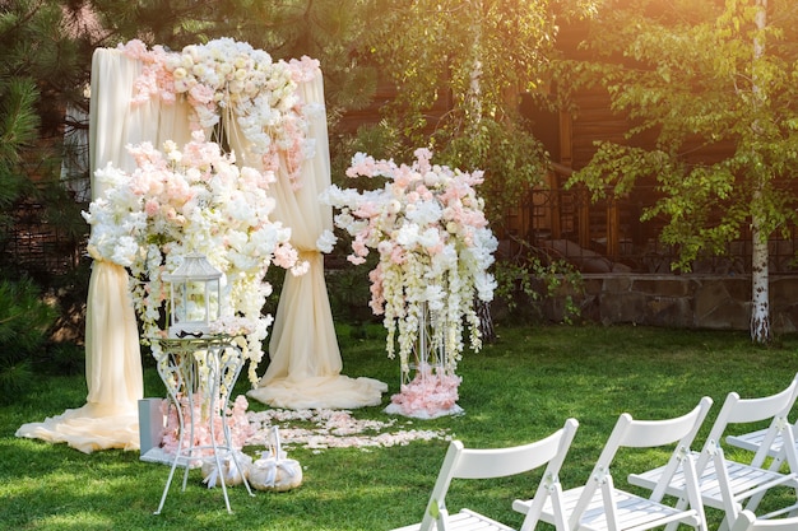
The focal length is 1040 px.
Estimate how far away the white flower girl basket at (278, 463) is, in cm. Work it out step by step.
Edge pixels: (275, 425), (275, 492)
True size ≈ 36.9 cm
Size in pixels = 492 − 425 = 67 px
Distance = focal length × true size ÷ size in pixels = 1040 × 36.9 ÷ 67 = 572.8 cm
